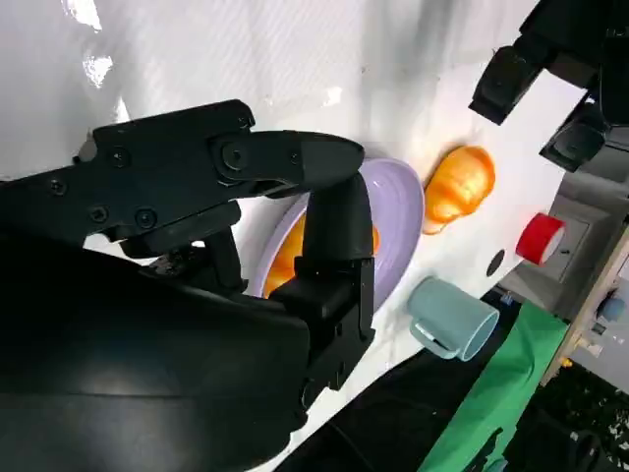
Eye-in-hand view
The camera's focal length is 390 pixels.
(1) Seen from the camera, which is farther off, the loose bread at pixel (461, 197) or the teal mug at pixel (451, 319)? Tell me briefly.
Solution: It would be the teal mug.
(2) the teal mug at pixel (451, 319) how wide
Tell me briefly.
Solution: About 11.3 centimetres, judging by the image.
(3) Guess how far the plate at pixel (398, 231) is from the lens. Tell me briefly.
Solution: That's 38.7 centimetres.
